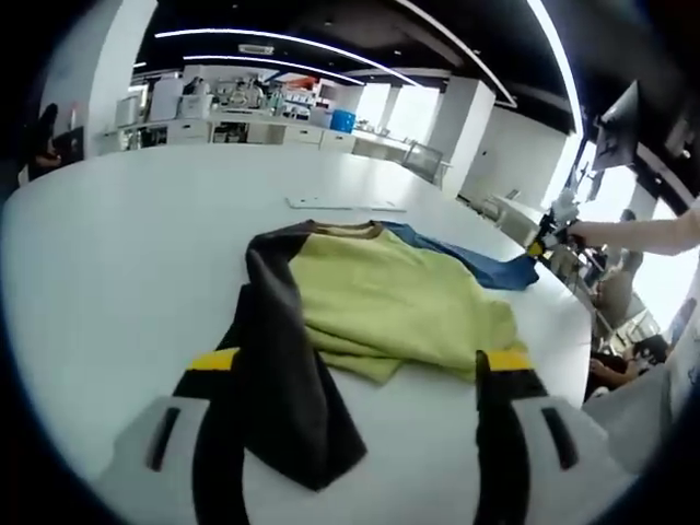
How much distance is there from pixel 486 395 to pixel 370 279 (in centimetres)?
22.6

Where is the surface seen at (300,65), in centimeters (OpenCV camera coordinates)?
(-161.5, -528.8, 453.9)

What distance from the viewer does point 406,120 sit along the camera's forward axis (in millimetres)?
4907

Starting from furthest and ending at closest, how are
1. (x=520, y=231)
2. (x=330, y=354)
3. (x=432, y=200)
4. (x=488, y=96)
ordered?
(x=488, y=96), (x=520, y=231), (x=432, y=200), (x=330, y=354)

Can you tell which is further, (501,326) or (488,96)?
(488,96)

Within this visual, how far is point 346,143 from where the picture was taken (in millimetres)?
2311

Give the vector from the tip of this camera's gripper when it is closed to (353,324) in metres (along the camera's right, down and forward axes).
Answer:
(-0.002, 0.013, 0.087)

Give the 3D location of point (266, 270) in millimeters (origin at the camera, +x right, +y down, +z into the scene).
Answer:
(-96, 14, 224)

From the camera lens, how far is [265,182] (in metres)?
0.477

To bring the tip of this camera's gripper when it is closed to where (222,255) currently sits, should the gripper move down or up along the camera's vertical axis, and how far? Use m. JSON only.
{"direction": "up", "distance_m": 0.053}

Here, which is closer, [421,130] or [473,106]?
[473,106]

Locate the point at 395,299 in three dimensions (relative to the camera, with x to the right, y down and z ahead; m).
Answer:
(0.044, 0.050, 0.272)

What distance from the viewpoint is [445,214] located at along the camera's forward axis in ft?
2.113

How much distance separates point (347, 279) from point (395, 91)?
658.5 cm

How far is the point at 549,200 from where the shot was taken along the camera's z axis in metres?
3.314

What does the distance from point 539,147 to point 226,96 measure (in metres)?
7.212

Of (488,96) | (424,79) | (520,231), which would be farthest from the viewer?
(424,79)

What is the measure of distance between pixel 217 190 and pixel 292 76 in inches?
257.07

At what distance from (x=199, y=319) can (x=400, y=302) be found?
22.2 cm

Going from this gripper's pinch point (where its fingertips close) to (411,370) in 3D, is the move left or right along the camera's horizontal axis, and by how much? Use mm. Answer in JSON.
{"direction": "right", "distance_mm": 54}

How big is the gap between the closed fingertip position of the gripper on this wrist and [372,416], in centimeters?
8.3

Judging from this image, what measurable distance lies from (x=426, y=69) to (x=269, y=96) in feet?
12.398

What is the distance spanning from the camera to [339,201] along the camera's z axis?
48.1 cm

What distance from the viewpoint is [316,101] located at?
475.9 centimetres

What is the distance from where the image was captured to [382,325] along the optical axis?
0.730 feet

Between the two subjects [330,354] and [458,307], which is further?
[458,307]

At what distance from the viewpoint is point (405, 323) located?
0.239 meters
